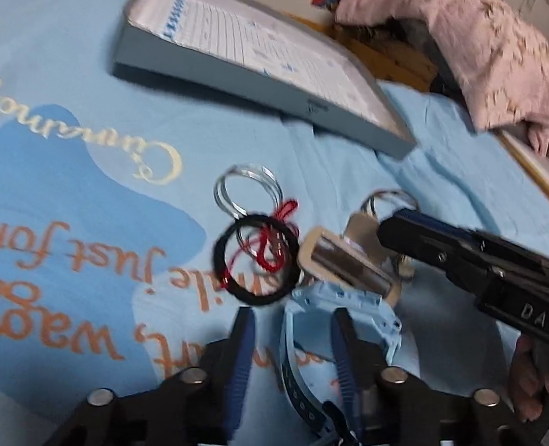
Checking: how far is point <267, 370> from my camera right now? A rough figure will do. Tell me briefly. The camera depth at point <267, 370> is 0.13 metres.
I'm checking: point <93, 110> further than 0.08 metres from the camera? yes
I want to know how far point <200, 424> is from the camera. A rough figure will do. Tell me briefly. Looking through the camera, point <200, 424> is about 0.06 metres away.
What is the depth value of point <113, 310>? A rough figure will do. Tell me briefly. Point <113, 310> has a depth from the camera of 0.11 metres.
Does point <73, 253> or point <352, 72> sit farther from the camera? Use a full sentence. Between point <352, 72> and point <73, 253>, the one that lies farther from the camera is point <352, 72>.
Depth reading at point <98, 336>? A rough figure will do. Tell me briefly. From the lens, point <98, 336> is about 0.10 metres away.
